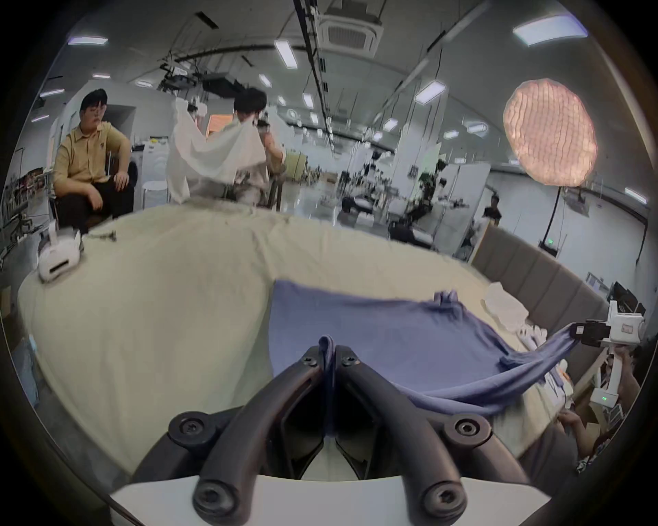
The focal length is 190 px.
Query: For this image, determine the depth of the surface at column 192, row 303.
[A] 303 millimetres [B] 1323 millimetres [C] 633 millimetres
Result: [A]
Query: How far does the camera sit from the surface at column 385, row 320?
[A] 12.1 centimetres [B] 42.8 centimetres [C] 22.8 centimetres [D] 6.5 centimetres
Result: [B]
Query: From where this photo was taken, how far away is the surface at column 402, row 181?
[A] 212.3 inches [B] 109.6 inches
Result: [A]
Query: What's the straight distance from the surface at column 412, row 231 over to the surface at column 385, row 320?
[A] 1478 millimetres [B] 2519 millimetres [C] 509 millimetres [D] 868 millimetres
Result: [B]
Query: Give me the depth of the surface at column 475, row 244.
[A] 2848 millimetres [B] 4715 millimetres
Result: [A]
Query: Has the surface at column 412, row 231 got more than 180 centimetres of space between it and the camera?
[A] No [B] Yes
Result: [B]
